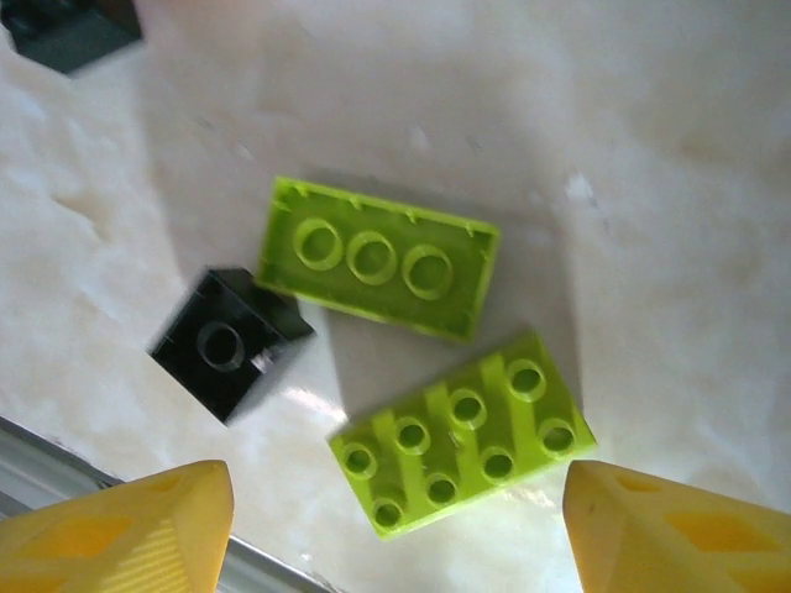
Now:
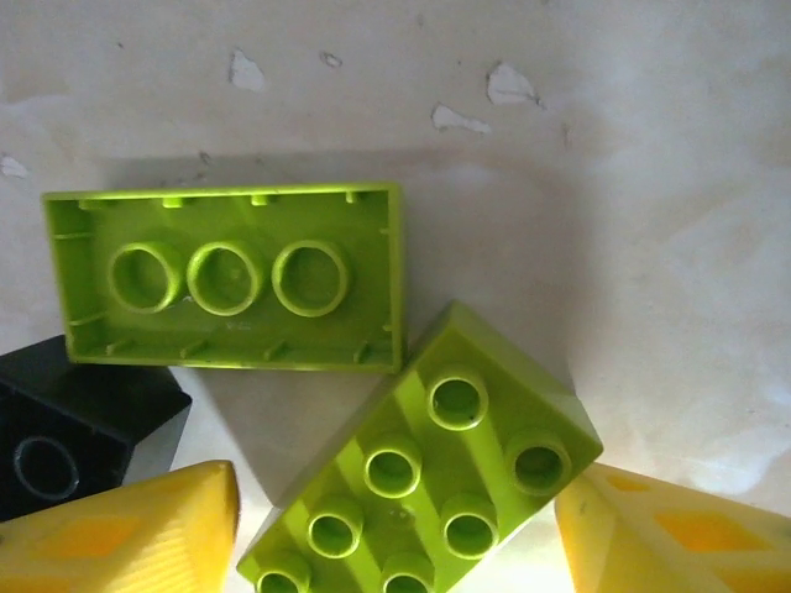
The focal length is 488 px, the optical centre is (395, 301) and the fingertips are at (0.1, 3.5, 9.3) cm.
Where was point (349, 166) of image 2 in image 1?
[467, 210]
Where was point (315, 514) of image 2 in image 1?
[408, 421]
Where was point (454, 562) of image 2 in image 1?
[478, 481]
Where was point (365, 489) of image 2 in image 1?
[440, 417]
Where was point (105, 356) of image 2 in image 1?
[278, 287]
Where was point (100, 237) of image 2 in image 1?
[294, 213]
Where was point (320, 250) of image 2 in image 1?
[442, 259]
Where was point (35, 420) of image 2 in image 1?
[227, 313]
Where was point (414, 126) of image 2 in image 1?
[514, 197]
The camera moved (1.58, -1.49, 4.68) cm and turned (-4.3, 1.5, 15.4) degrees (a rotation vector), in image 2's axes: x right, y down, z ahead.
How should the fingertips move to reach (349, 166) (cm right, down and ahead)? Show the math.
Same point in image 1: (467, 210)
Lens distortion: small
Without the rotation = (467, 210) rotated by (4.3, -1.5, -15.4) degrees = (423, 158)
Shift in x = 423 - 349 = 74 px
Pixels from centre = 423 - 395 = 28 px
Depth = (focal length × move right - pixels from centre × move ahead) / shift = (488 × 1.58 - 28 × 4.68) / 74 = (771.04 - 131.04) / 74 = 640 / 74 = 8.6 cm
Right of the camera = (x - centre x) × depth / focal length = (349 - 395) × 8.6 / 488 = -0.8 cm
Down from the camera = (y - centre y) × depth / focal length = (166 - 301) × 8.6 / 488 = -2.4 cm
From the fingertips = (right, down, depth) - fingertips = (-0.8, -2.4, 8.6) - (0.1, 3.5, 9.3) = (-0.9, -5.9, -0.7) cm
Would the fingertips close on that exact spot? no
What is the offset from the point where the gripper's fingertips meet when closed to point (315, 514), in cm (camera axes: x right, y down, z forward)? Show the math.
Same point in image 1: (408, 421)
Lens distortion: small
Without the rotation = (408, 421) rotated by (4.3, -1.5, -15.4) degrees = (421, 377)
Shift in y = 377 - 514 = -137 px
Pixels from centre = 377 - 301 = 76 px
Depth = (focal length × move down - pixels from centre × move ahead) / shift = (488 × (-1.49) - 76 × 4.68) / (-137) = (-727.12 - 355.68) / (-137) = -1082.8 / (-137) = 7.9 cm
Right of the camera = (x - centre x) × depth / focal length = (315 - 395) × 7.9 / 488 = -1.3 cm
Down from the camera = (y - centre y) × depth / focal length = (514 - 301) × 7.9 / 488 = 3.4 cm
From the fingertips = (right, down, depth) - fingertips = (-1.3, 3.4, 7.9) - (0.1, 3.5, 9.3) = (-1.4, -0.1, -1.4) cm
Would the fingertips close on that exact spot? yes
